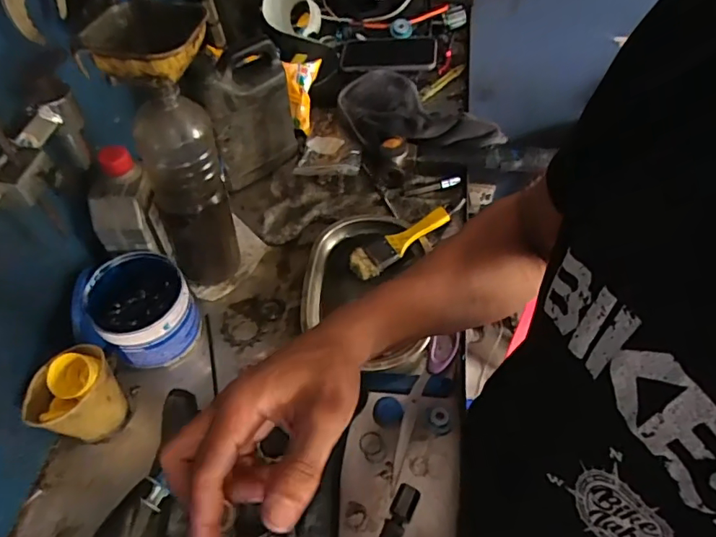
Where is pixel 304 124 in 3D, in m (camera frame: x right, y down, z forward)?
(-0.083, -0.223, 0.789)

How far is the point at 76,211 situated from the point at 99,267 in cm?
6.2

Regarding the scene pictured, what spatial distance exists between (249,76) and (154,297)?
306 mm

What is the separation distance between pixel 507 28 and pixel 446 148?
48.8cm

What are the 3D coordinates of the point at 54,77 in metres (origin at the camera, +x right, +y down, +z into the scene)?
(-0.272, -0.171, 0.456)

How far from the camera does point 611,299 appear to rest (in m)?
0.224

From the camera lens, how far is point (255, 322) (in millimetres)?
618

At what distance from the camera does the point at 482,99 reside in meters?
1.193

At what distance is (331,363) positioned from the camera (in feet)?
1.041

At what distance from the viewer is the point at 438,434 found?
0.526 metres

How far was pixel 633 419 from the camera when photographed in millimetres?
212

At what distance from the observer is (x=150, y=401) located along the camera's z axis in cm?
56.5

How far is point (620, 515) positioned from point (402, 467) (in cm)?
29.9

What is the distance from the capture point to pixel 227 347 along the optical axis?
598 mm

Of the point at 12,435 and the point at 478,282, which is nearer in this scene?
the point at 478,282

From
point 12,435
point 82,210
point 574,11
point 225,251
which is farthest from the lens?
point 574,11

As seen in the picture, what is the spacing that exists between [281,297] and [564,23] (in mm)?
892

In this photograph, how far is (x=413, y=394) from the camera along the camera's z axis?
55.3cm

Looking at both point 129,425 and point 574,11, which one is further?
point 574,11

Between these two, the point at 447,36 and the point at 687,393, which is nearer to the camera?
the point at 687,393

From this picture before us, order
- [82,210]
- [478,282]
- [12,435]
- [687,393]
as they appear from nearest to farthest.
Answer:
1. [687,393]
2. [478,282]
3. [12,435]
4. [82,210]

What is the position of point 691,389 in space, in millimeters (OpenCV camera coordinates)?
(123, 45, 189)

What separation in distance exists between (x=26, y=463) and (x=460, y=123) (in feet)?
2.173
